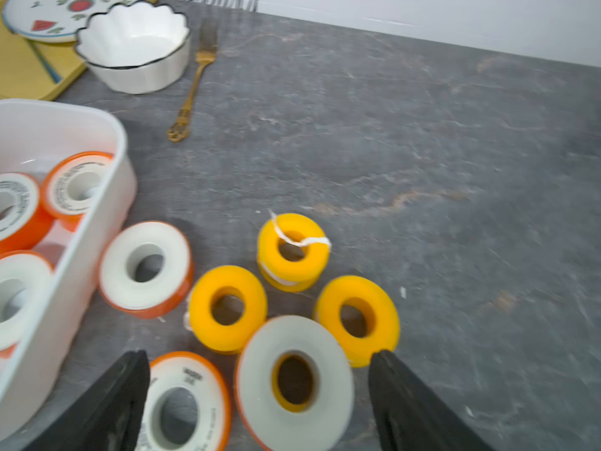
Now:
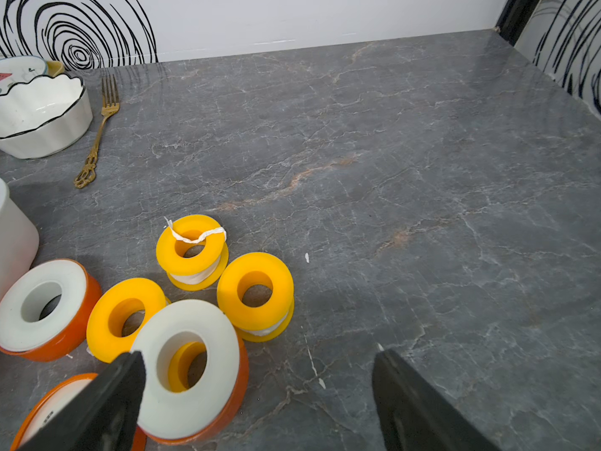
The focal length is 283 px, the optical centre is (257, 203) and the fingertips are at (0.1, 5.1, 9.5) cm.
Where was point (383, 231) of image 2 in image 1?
[488, 289]
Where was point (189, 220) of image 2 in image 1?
[292, 219]
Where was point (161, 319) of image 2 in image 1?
[273, 329]
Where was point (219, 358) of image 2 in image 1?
[334, 391]
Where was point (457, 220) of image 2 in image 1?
[571, 302]
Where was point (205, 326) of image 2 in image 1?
[319, 351]
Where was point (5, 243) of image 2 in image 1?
[117, 193]
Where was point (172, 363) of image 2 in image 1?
[275, 371]
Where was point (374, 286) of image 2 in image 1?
[471, 345]
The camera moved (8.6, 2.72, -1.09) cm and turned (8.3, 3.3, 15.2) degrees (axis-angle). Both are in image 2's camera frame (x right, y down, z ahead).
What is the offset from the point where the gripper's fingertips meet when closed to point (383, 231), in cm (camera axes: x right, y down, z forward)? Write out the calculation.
In image 1: (488, 289)
Lens distortion: small
Corrected for the turn = (488, 289) rotated by (-8.3, -3.3, -15.2) degrees = (490, 268)
Disparity in x = 490 - 383 = 107 px
Pixels from centre = 490 - 257 = 233 px
Depth = (focal length * move right - pixels from centre * move ahead) / disparity = (283 * 8.6 - 233 * (-1.09)) / 107 = (2433.8 - (-253.97)) / 107 = 2687.77 / 107 = 25.1 cm
Right of the camera: about 11.2 cm
Down from the camera: about 2.3 cm
From the fingertips = (right, down, depth) - fingertips = (11.2, 2.3, 25.1) - (0.1, 5.1, 9.5) = (11.1, -2.8, 15.6) cm
Is that point where the fingertips would close? no
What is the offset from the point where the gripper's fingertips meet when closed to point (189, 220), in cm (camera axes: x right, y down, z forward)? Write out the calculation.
In image 1: (292, 219)
Lens distortion: small
Corrected for the turn = (292, 219) rotated by (-8.3, -3.3, -15.2) degrees = (285, 252)
Disparity in x = 285 - 189 = 96 px
Pixels from centre = 285 - 257 = 28 px
Depth = (focal length * move right - pixels from centre * move ahead) / disparity = (283 * 8.6 - 28 * (-1.09)) / 96 = (2433.8 - (-30.52)) / 96 = 2464.32 / 96 = 25.7 cm
Right of the camera = (x - centre x) * depth / focal length = (189 - 257) * 25.7 / 283 = -6.2 cm
Down from the camera = (y - centre y) * depth / focal length = (220 - 203) * 25.7 / 283 = 1.5 cm
From the fingertips = (right, down, depth) - fingertips = (-6.2, 1.5, 25.7) - (0.1, 5.1, 9.5) = (-6.3, -3.6, 16.2) cm
Is that point where the fingertips would close? no
